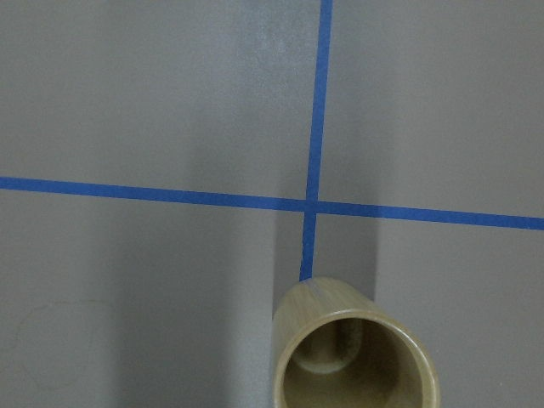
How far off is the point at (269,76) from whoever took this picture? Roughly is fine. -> 0.33 m or so.
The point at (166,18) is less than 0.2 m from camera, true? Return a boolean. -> False
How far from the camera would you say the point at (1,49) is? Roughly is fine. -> I'd estimate 0.33 m.
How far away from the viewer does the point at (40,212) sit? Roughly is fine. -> Somewhere near 0.32 m.
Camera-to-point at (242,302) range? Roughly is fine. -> 0.32 m.
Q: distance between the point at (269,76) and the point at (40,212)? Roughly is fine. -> Around 0.22 m.
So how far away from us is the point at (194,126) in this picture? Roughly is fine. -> Depth: 0.33 m.
